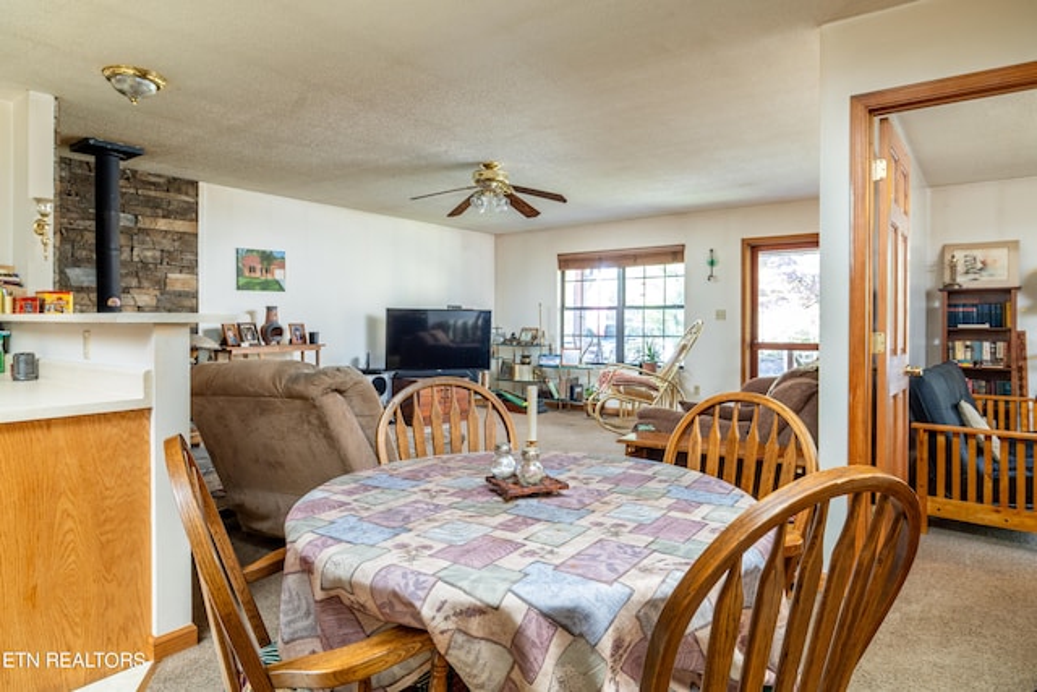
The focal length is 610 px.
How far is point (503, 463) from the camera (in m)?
1.491
